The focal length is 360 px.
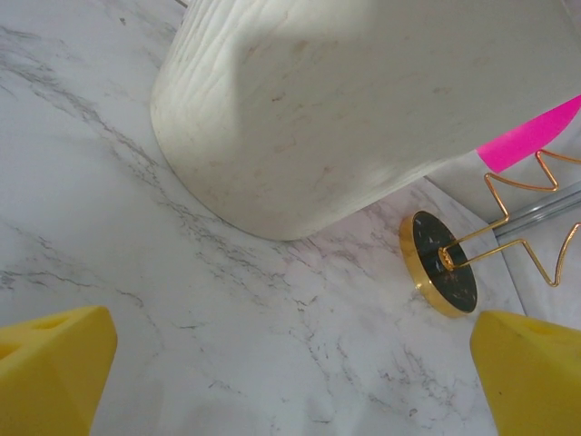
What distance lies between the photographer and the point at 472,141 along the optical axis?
0.716ft

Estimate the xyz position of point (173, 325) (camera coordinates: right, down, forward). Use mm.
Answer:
(-75, 71, 230)

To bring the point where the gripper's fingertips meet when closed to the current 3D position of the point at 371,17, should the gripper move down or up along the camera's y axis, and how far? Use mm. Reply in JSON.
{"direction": "up", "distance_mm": 122}

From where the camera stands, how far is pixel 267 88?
0.675 ft

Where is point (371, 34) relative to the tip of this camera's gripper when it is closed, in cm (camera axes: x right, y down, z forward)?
(3.8, -11.6, 7.3)

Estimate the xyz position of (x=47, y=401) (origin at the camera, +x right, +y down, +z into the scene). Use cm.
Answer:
(-4.9, 3.8, 7.2)

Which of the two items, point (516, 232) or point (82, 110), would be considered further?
point (516, 232)

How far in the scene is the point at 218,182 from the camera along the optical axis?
267mm

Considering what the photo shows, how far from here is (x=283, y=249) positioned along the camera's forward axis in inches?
12.89

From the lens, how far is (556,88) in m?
0.18

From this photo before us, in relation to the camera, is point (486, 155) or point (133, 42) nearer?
point (133, 42)

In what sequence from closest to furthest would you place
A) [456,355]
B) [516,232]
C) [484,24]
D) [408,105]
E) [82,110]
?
1. [484,24]
2. [408,105]
3. [82,110]
4. [456,355]
5. [516,232]

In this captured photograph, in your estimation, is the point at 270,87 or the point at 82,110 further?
the point at 82,110

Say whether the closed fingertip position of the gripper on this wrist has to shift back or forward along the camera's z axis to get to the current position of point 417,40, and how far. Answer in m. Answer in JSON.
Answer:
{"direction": "forward", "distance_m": 0.071}

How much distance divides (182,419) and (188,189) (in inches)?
6.43

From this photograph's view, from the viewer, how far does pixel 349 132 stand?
0.21 meters

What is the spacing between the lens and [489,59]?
17.2 centimetres

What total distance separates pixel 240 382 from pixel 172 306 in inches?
2.75

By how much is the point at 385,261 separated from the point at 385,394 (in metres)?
0.15

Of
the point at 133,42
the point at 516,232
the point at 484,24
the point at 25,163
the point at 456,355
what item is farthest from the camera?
the point at 516,232

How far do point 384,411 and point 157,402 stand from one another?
207 millimetres

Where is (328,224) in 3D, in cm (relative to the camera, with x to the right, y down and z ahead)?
(3.5, 0.7, 31.7)

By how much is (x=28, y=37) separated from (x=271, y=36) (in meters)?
0.20

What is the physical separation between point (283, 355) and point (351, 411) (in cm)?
7.9

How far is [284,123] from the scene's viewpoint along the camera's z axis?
215 mm

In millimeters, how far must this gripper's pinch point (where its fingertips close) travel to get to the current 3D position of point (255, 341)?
181

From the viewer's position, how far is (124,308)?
21.6 centimetres
